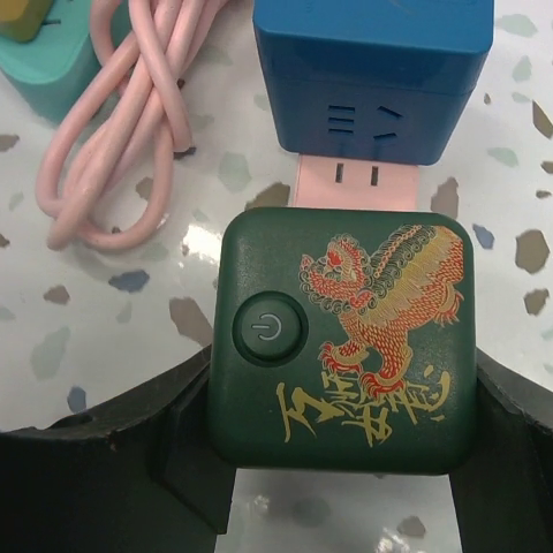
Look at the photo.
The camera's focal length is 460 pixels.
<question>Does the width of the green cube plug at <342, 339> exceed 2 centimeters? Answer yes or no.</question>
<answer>Yes</answer>
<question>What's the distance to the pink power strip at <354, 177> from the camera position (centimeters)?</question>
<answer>16.4</answer>
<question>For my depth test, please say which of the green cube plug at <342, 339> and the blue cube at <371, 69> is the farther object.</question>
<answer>blue cube</answer>
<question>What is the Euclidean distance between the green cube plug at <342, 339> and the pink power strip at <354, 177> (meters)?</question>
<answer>0.087</answer>
